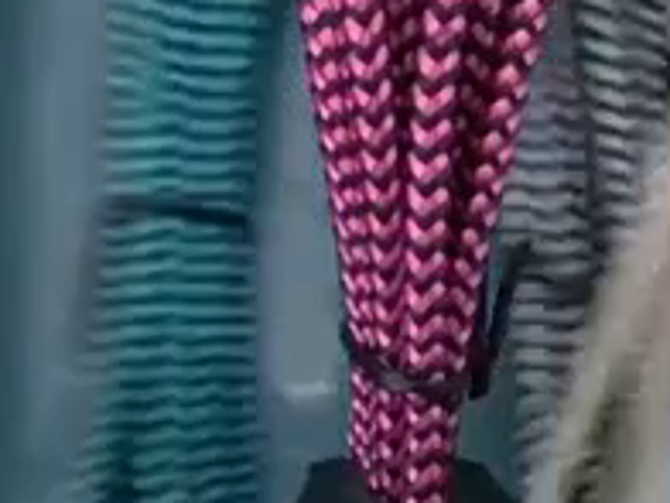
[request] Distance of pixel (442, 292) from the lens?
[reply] 88 mm or so.
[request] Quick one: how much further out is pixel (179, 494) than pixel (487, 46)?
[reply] 37 mm more distance.
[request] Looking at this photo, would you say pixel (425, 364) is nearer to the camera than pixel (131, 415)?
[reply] Yes
